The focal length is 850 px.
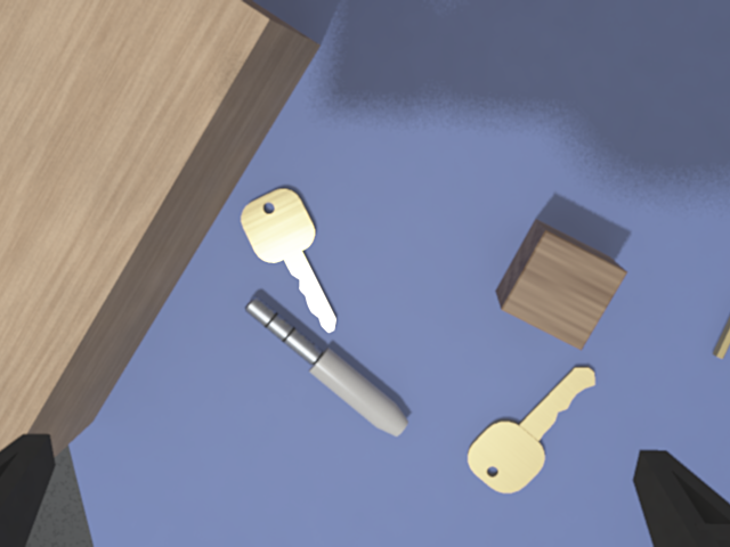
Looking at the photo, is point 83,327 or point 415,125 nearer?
point 83,327

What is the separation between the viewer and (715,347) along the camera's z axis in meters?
0.276

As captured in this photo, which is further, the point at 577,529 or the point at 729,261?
the point at 577,529

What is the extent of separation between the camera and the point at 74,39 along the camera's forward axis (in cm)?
19.0

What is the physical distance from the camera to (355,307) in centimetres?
28.5

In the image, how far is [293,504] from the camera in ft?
0.986

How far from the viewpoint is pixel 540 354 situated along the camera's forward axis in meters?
0.283

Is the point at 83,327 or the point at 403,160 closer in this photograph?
the point at 83,327

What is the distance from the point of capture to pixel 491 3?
263 millimetres

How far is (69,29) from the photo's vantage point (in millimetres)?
190

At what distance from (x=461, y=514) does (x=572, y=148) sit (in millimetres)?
130

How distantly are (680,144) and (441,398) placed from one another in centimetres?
11.2

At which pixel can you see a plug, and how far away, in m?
(333, 372), 0.279 m

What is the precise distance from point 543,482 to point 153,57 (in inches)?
7.49

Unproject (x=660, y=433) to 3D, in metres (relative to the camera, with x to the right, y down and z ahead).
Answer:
(0.098, 0.053, 0.284)

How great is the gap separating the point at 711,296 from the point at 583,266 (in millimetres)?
55

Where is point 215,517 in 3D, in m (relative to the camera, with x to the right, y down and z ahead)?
(-0.054, 0.087, 0.304)

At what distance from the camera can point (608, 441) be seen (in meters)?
0.287

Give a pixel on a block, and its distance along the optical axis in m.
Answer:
(559,284), 0.251 m
